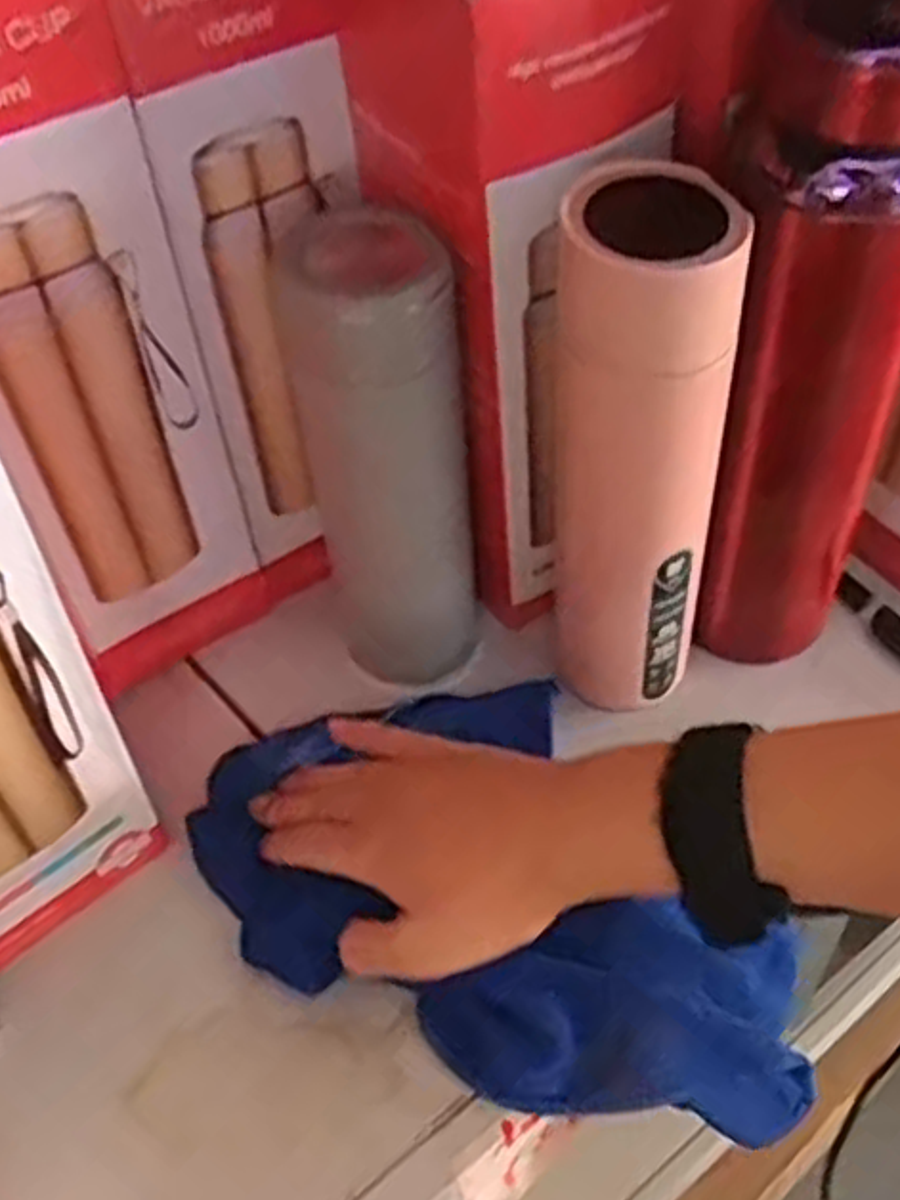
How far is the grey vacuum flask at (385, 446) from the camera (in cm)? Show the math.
Opposite edges: (355, 202), (404, 686)
Physical size ≈ 21.0 cm
Size in pixels = √((404 - 355)² + (686 - 202)²) = 486 px
Focal length ≈ 1160 px
Depth = focal length × physical size / size in pixels = 1160 × 21.0 / 486 = 50.1 cm
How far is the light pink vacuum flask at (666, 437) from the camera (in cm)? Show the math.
Opposite edges: (655, 161), (631, 712)
Physical size ≈ 22.3 cm
Size in pixels = √((655 - 631)² + (712 - 161)²) = 552 px
Depth = focal length × physical size / size in pixels = 1160 × 22.3 / 552 = 46.9 cm
